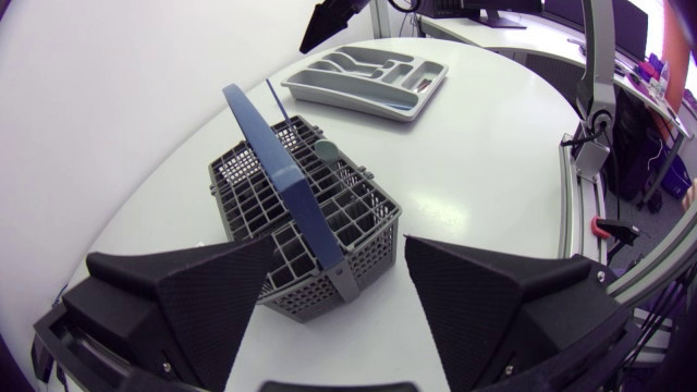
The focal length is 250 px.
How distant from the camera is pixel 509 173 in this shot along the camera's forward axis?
34.3 cm

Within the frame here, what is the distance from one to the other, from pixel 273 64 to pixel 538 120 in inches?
33.39

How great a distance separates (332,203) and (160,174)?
567 mm

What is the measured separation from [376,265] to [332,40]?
1.064m

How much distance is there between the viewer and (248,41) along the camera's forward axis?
0.694m

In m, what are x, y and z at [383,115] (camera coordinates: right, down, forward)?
(0.094, -0.127, 0.491)

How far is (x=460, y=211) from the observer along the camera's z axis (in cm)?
32.1

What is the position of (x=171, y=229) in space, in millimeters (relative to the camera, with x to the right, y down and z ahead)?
(-331, 102, 402)

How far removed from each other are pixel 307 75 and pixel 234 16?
334 millimetres

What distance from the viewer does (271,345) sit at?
0.795ft

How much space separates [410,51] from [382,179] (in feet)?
1.946

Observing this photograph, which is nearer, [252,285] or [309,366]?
[252,285]

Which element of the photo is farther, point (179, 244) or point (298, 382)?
point (179, 244)

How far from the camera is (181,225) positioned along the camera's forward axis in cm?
40.3

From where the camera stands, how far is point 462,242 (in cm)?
28.9

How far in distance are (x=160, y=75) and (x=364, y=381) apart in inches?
30.57

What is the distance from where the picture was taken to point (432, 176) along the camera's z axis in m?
0.372

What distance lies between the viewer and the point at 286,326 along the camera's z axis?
258mm

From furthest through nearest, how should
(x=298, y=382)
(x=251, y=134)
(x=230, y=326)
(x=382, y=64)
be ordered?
1. (x=382, y=64)
2. (x=298, y=382)
3. (x=251, y=134)
4. (x=230, y=326)

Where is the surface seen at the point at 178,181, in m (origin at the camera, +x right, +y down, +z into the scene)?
(-0.381, 0.009, 0.499)

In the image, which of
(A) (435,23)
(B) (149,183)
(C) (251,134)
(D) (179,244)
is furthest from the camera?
(A) (435,23)

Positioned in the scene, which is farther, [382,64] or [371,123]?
[382,64]

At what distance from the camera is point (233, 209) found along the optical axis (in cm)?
24.0
